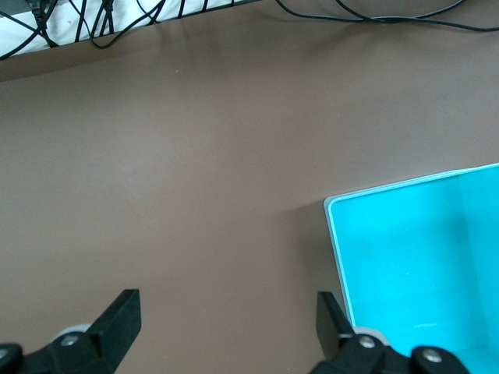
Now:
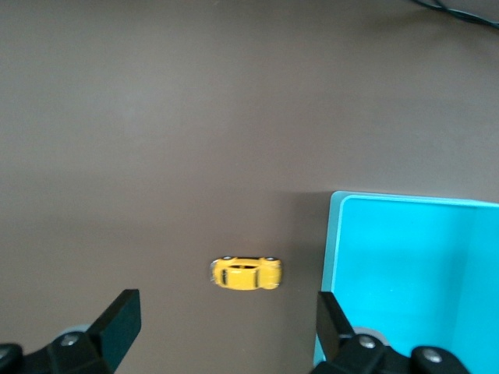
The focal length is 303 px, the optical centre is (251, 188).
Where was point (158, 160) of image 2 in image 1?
[164, 215]
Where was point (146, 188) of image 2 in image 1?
[160, 243]
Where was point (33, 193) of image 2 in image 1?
[65, 274]
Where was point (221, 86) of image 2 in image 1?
[200, 136]
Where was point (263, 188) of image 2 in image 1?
[262, 213]
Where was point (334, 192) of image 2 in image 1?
[325, 199]
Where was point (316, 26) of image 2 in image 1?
[265, 64]
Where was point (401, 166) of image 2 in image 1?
[377, 159]
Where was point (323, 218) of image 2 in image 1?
[323, 225]
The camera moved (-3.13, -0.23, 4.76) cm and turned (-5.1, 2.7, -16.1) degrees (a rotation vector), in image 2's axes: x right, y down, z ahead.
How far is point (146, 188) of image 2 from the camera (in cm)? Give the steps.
Match in image 1: (160, 243)
Lens distortion: small
Corrected for the turn = (160, 243) rotated by (5.1, -2.7, 16.1) degrees = (137, 187)
Disparity in x = 137 − 146 = -9 px, too small to triangulate
Estimated depth ≈ 48.1 cm
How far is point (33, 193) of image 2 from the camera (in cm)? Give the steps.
Match in image 1: (65, 274)
Lens distortion: small
Corrected for the turn = (65, 274) rotated by (5.1, -2.7, 16.1) degrees = (34, 191)
Disparity in y = 191 − 193 = -2 px, too small to triangulate
Estimated depth ≈ 49.0 cm
